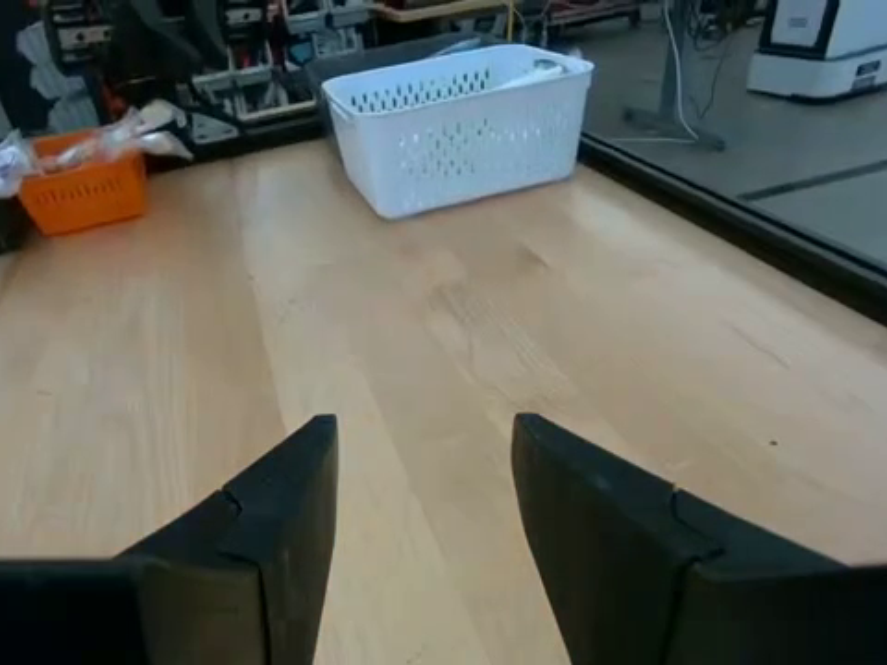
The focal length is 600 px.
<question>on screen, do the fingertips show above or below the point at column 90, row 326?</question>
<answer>Below.</answer>
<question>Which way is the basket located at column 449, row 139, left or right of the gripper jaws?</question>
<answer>Right.</answer>
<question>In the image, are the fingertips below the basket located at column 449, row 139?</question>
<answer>Yes.</answer>
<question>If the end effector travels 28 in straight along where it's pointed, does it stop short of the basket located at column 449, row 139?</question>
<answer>No.</answer>
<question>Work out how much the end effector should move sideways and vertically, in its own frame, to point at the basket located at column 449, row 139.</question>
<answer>Right: 2.0 in, then up: 1.4 in.</answer>
